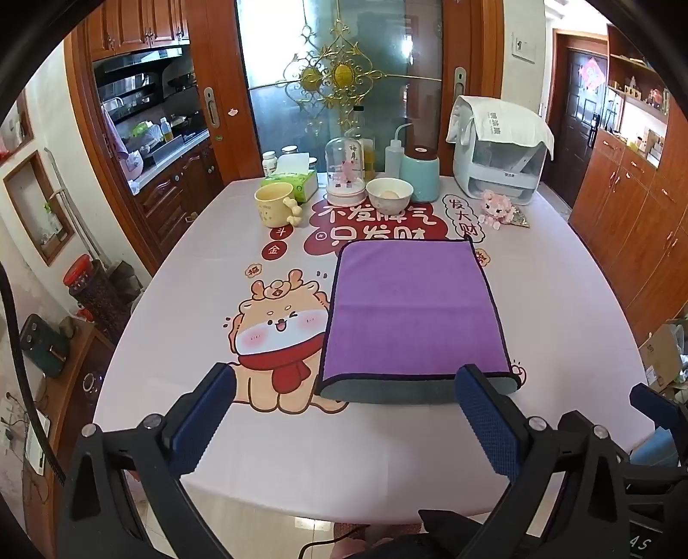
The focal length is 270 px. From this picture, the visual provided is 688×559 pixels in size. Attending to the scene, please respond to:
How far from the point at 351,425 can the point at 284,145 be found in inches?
32.73

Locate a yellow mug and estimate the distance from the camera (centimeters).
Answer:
(273,209), 55.8 centimeters

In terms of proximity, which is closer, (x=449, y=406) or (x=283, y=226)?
(x=449, y=406)

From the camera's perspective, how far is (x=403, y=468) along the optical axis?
0.27 meters

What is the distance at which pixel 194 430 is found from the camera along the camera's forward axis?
0.07m

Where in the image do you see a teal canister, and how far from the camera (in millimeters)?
(419, 172), 584 millimeters

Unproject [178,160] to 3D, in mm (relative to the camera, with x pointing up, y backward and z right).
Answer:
(872, -1361, -1092)

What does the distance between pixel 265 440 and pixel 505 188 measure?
81.4cm

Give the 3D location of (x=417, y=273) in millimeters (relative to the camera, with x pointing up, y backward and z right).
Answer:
(32, -474, 138)

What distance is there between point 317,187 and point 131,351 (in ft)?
2.09

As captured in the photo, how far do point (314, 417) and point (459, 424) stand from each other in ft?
0.64

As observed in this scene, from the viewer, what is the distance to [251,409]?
329 millimetres

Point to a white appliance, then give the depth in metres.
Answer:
(499, 155), 0.550 metres

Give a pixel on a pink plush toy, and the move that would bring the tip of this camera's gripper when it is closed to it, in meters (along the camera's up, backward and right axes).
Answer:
[497,209], offset (0.233, -0.407, 0.375)

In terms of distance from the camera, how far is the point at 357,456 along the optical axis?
283 mm

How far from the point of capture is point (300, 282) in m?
0.48

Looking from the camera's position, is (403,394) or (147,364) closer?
(403,394)

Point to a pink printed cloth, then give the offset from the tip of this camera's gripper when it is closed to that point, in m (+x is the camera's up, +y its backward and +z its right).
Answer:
(194, 301), offset (0.014, -0.339, -0.295)

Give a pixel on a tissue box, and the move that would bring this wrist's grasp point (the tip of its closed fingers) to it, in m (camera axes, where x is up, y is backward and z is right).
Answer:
[295, 179], offset (0.329, -0.514, -0.123)

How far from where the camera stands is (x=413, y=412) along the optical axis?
31.6cm

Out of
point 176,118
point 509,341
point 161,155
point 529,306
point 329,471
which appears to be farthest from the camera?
point 176,118

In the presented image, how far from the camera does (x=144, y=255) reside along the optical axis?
114.8cm

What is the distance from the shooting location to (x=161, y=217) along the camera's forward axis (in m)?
1.29
